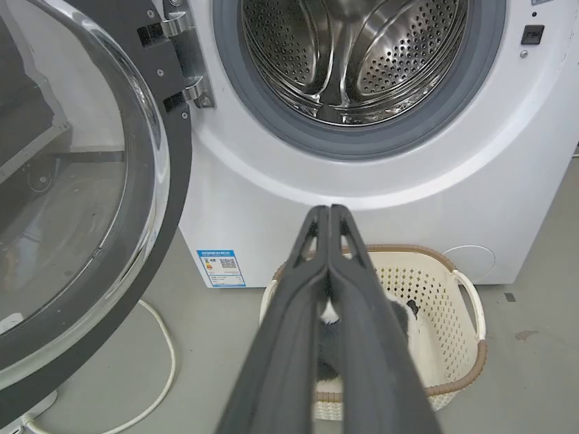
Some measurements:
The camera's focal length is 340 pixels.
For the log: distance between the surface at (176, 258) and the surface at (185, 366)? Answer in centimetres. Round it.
I'd say 28 cm.

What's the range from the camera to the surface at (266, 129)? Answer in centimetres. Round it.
Looks like 48 cm.

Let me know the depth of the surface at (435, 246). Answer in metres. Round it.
It's roughly 0.56 m from the lens.

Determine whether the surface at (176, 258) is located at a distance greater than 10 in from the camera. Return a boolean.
true

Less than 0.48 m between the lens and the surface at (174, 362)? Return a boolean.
false

